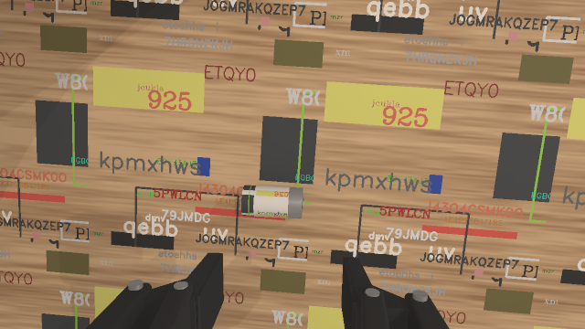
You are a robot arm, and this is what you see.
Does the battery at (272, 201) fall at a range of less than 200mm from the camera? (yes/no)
No.
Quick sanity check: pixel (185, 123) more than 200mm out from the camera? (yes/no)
Yes.
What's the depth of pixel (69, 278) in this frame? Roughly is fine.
Approximately 349mm.
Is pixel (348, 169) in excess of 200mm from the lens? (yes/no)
Yes.
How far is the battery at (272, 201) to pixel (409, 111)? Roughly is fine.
Approximately 136mm.
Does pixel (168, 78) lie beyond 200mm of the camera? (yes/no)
Yes.
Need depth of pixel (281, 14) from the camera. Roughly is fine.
Approximately 306mm.
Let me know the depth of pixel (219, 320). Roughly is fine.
Approximately 347mm.
